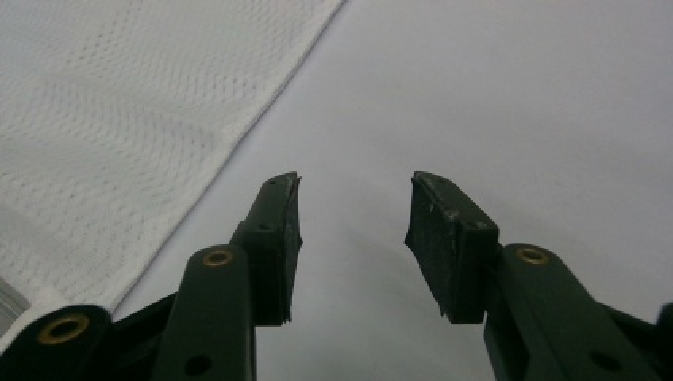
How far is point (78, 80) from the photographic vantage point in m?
0.214

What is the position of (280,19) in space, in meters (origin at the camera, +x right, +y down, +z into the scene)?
(-0.035, -0.106, 0.214)

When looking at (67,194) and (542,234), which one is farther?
(67,194)

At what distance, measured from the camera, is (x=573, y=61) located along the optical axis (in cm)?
16.7

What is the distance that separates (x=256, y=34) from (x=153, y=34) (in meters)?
0.075

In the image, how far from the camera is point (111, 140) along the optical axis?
0.186 metres

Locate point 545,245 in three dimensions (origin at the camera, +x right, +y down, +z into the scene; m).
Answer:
(0.078, 0.021, 0.128)

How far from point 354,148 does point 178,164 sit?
0.290 feet

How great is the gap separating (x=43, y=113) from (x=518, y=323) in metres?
0.260

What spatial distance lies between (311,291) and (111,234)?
98 mm

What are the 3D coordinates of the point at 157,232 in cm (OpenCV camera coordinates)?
(-8.0, 1.9, 15.4)

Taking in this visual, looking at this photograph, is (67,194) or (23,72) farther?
(23,72)

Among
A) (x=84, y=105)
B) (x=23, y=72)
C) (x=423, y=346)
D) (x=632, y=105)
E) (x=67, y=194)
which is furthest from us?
(x=23, y=72)

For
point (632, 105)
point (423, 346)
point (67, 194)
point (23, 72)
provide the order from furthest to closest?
1. point (23, 72)
2. point (67, 194)
3. point (632, 105)
4. point (423, 346)

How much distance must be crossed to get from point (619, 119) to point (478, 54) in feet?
0.229

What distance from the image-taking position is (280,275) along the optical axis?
0.243 feet

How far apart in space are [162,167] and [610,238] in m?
0.196

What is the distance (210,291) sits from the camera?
6.0 centimetres

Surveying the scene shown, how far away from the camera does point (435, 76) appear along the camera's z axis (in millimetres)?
176

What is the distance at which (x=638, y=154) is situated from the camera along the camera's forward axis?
0.139 meters

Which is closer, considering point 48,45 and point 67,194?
point 67,194

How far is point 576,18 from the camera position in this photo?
179 mm

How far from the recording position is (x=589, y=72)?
0.532 feet
